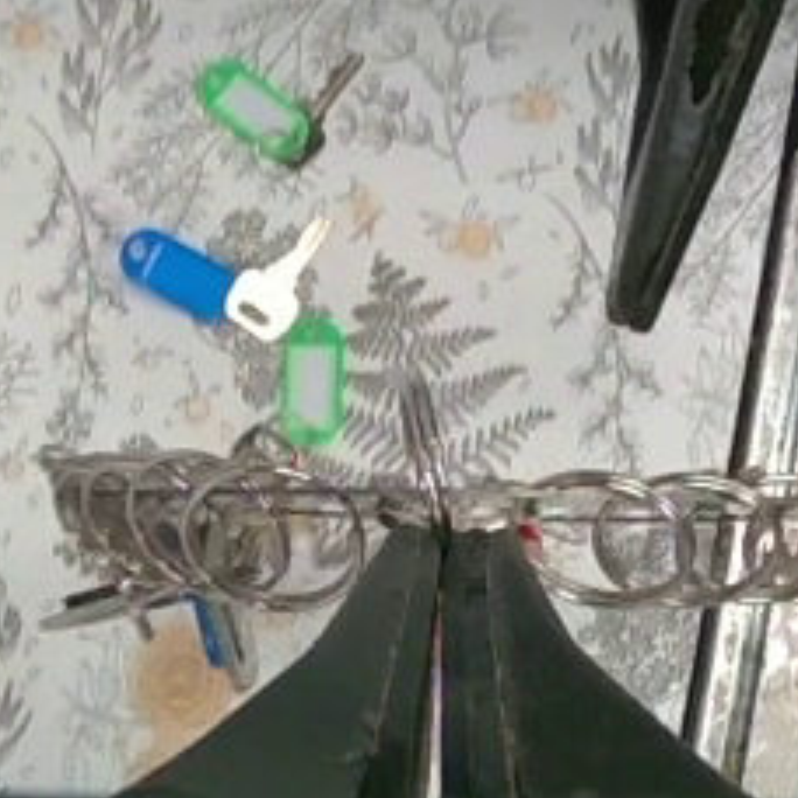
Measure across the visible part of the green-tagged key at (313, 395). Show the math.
True size ≈ 4.8 cm
Endpoints: (313, 316), (313, 446)
Apparent size = 446 − 316 = 130 px
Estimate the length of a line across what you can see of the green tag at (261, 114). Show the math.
True size ≈ 5.0 cm
Endpoints: (204, 70), (304, 148)
Apparent size = √((304 − 204)² + (148 − 70)²) = 127 px
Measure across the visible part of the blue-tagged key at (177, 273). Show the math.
True size ≈ 4.3 cm
Endpoints: (123, 244), (225, 299)
Apparent size = √((225 − 123)² + (299 − 244)²) = 116 px
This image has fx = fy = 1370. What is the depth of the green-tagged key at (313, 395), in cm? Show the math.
Depth = focal length × true size / apparent size = 1370 × 4.8 / 130 = 50.6 cm
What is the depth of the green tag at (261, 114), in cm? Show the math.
Depth = focal length × true size / apparent size = 1370 × 5.0 / 127 = 53.9 cm
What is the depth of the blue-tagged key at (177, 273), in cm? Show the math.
Depth = focal length × true size / apparent size = 1370 × 4.3 / 116 = 50.8 cm
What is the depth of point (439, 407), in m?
0.51
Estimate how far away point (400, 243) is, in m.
0.52
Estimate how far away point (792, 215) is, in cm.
51.5
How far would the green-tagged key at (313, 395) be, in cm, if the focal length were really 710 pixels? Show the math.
Depth = focal length × true size / apparent size = 710 × 4.8 / 130 = 26.2 cm
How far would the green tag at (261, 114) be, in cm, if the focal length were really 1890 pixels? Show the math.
Depth = focal length × true size / apparent size = 1890 × 5.0 / 127 = 74.4 cm
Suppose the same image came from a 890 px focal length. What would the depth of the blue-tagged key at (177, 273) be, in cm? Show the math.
Depth = focal length × true size / apparent size = 890 × 4.3 / 116 = 33.0 cm
